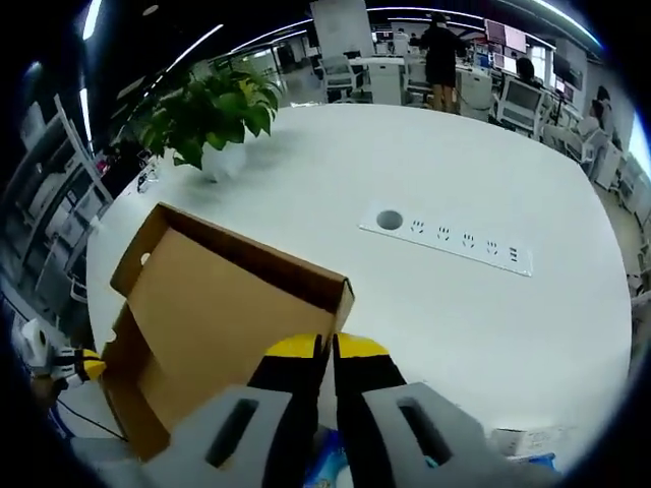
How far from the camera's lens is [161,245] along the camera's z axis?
0.795 feet

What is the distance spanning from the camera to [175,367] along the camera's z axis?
0.139 metres

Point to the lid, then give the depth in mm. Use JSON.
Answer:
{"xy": [219, 315], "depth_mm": 163}

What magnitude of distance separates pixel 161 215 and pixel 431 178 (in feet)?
1.545

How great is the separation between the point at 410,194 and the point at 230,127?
1.326 feet

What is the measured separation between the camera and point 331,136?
0.554 metres

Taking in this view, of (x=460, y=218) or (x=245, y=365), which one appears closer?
(x=245, y=365)

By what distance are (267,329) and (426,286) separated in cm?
19.8

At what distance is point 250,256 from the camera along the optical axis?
0.164 meters

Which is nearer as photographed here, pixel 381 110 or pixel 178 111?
pixel 178 111

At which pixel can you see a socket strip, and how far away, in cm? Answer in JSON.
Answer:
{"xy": [453, 242], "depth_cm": 27.5}

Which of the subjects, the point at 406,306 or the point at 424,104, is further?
the point at 424,104

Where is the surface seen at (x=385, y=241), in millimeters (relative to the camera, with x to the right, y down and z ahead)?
(85, 1, 302)

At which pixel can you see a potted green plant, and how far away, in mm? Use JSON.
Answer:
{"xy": [209, 112], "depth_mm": 349}

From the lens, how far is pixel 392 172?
0.400 m

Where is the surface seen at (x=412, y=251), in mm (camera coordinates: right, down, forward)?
(120, 15, 282)

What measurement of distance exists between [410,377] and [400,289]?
11.1 centimetres

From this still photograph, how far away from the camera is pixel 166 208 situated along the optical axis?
229 millimetres

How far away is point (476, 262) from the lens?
247 mm

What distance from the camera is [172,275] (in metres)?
0.204
